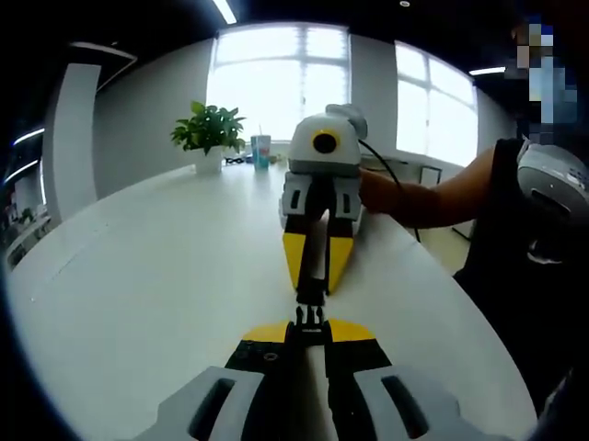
> Who's farther from the camera here, the spot at 402,284 or the spot at 231,261?
Given the spot at 402,284 and the spot at 231,261, the farther one from the lens is the spot at 231,261.
> Distance of the spot at 143,197 from the lens?
Along the camera's viewing axis, the spot at 143,197 is 45.6 cm out.
> From the camera, how far is the white table near 147,276?
Seen from the camera, the white table near 147,276 lies at a depth of 15.5 cm.
> How far back from the lens is the spot at 173,277?
The camera is separated from the spot at 173,277 by 16.1 cm.
> Is the spot at 443,120 at less than 400 cm from the camera?
yep
> Give me the depth of the spot at 205,93.
The distance from the camera to the spot at 205,93 is 168.6 cm.
> How far away from the viewer does the spot at 152,188 sit?
The camera sees the spot at 152,188 at a depth of 57.3 cm.
> Let me check the distance from the spot at 173,277 to the white table near 147,276.
The white table near 147,276 lies at a distance from the spot at 173,277 of about 3.7 cm.
